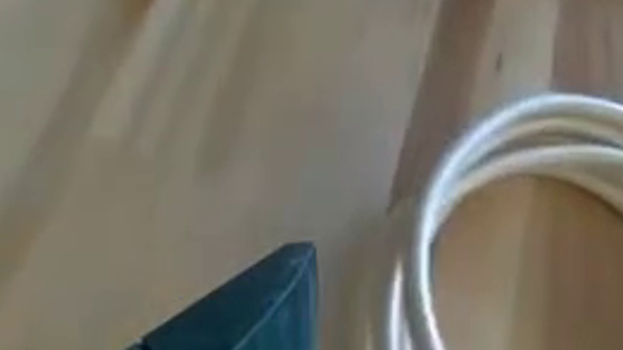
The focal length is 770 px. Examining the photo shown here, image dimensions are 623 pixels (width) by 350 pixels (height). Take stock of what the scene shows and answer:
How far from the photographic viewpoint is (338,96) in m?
0.24

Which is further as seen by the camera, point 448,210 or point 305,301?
point 448,210

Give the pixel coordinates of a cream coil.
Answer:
(588, 303)

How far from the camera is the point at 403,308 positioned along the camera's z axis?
200mm

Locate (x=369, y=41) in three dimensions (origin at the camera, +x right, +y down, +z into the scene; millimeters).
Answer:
(20, -45, 255)

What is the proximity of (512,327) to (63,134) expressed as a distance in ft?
0.46

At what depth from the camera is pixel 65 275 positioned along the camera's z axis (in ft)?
0.69

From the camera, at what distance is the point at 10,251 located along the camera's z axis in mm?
210

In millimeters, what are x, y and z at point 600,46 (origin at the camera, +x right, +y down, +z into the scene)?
(108, -48, 273)

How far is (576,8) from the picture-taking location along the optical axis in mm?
278

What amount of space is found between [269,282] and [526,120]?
0.16m

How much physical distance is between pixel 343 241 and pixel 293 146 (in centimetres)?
3.3

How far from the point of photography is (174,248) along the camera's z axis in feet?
0.71

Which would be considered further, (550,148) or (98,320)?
(550,148)

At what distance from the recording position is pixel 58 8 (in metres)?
0.24

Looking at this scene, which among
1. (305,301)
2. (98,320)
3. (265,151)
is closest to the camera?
(305,301)

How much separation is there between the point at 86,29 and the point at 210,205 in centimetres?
6.7

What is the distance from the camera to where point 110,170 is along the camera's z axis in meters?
0.22
